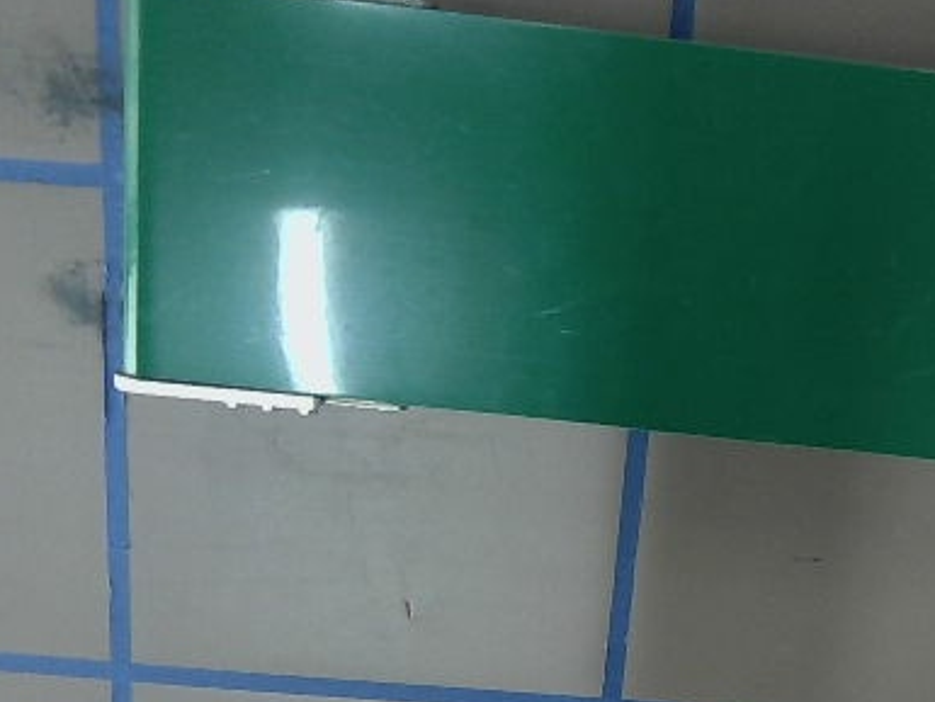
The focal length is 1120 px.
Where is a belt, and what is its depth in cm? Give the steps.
Location: (795, 222)
Endpoints: (728, 436), (767, 55)
Size in the image = sqrt((767 - 728)^2 + (436 - 55)^2) = 383 px
True size ≈ 14.6 cm
Depth = focal length * true size / size in the image = 1120 * 14.6 / 383 = 42.7 cm
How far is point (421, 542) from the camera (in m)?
0.537
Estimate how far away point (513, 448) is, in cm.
52.6
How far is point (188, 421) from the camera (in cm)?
52.0
